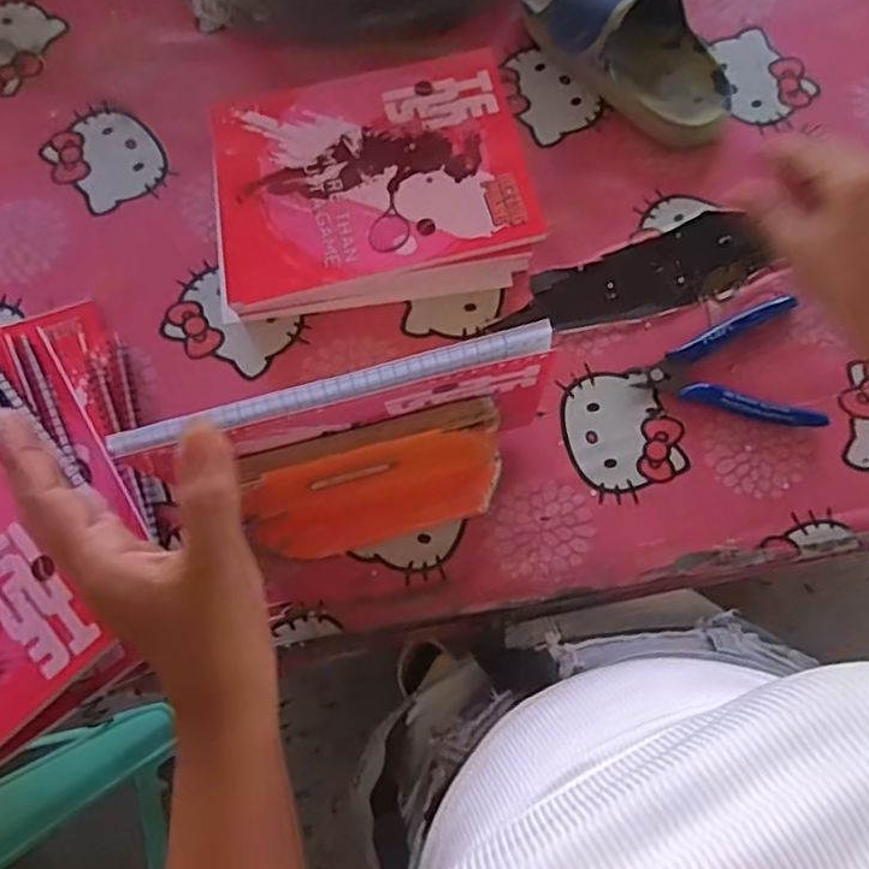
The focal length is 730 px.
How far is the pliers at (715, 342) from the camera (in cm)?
46.7
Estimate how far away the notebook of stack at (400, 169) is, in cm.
48.2
